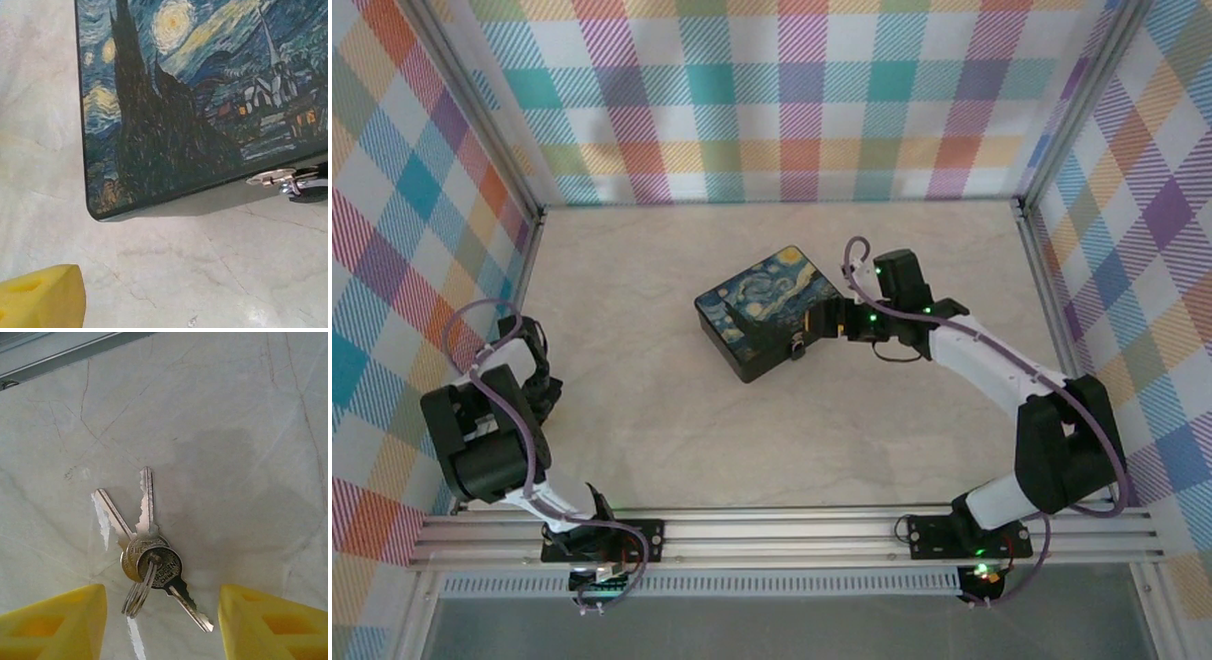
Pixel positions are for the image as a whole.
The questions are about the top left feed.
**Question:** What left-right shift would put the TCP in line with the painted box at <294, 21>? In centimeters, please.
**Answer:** 3.3 centimeters right

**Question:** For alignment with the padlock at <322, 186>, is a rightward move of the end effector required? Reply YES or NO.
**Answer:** YES

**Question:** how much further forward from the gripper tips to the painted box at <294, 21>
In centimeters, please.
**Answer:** 9.7 centimeters

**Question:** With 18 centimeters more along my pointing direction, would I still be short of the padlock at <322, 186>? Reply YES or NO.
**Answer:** NO

